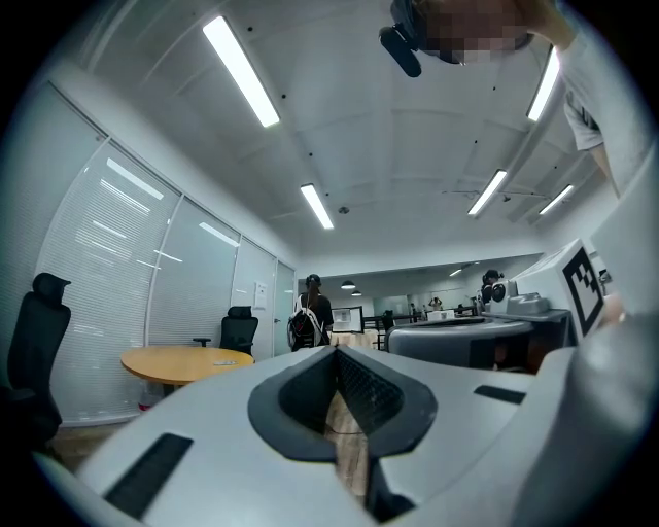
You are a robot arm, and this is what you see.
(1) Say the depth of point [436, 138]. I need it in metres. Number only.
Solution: 1.91
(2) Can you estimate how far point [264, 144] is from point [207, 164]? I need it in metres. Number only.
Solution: 0.94
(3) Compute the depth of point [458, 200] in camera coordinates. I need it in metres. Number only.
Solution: 3.14
